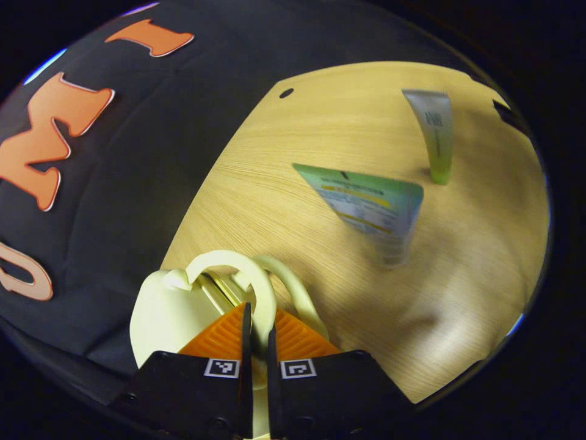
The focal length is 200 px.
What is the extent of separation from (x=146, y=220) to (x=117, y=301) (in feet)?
1.426

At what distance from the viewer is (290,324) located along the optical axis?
11.1 centimetres

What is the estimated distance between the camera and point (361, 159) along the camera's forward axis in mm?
304

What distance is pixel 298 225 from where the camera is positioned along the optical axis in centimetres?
32.0

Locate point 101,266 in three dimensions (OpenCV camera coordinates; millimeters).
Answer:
(-662, 188, 420)

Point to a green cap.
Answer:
[441,175]

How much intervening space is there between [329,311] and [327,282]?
0.045 metres

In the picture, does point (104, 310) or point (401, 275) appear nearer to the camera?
point (401, 275)

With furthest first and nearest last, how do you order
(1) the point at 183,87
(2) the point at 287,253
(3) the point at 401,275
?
(1) the point at 183,87 → (2) the point at 287,253 → (3) the point at 401,275

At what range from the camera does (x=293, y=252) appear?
302mm

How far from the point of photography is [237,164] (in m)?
0.539

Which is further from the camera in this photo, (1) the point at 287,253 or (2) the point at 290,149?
(2) the point at 290,149

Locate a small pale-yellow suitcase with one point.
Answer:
(166, 311)

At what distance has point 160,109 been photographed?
40.0cm

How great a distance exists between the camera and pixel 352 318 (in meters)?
0.202

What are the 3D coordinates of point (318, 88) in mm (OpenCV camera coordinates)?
(104, -454, 473)

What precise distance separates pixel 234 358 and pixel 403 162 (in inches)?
12.66

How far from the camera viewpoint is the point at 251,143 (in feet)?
1.779

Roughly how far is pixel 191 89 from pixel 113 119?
27.9cm
